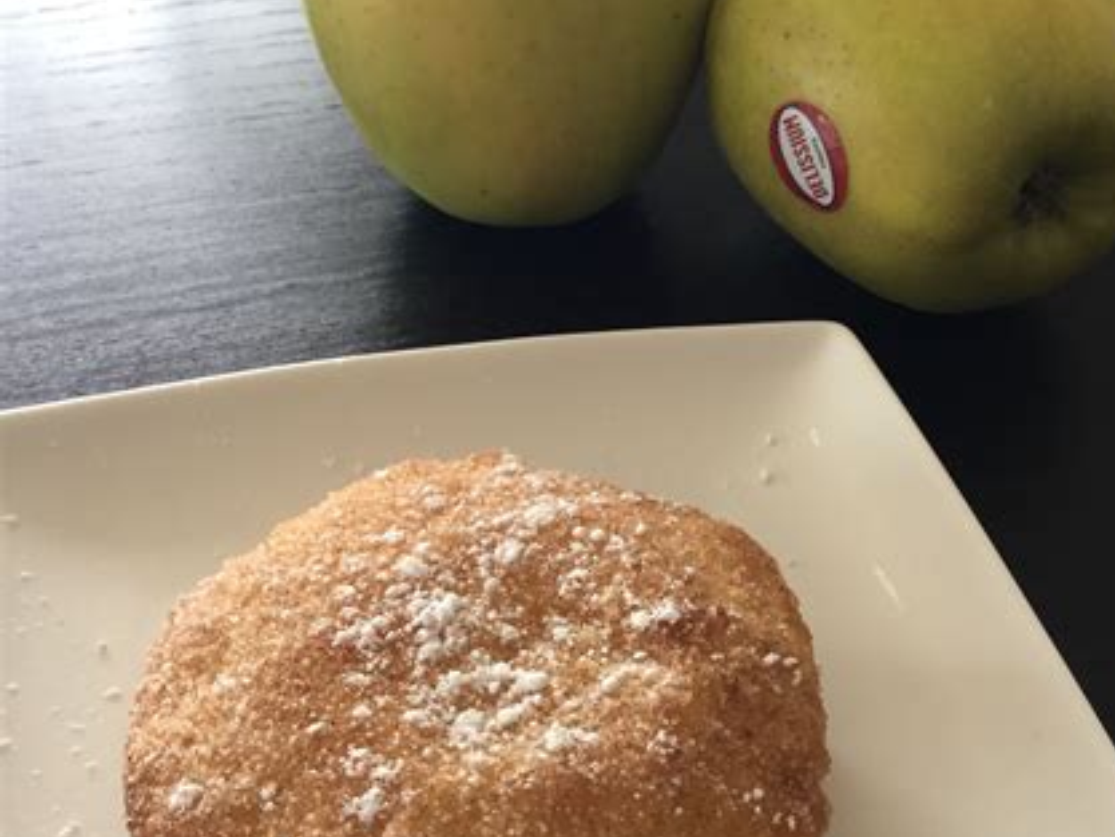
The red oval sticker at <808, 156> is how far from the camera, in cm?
47.5
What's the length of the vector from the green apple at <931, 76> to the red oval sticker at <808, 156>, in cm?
3.0
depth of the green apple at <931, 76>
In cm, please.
45.7
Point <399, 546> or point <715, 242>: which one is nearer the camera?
point <399, 546>
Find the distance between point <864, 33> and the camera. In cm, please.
46.4
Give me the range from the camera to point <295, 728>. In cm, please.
38.6
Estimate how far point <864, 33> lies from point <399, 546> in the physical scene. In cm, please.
12.9
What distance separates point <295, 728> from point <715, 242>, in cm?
16.3
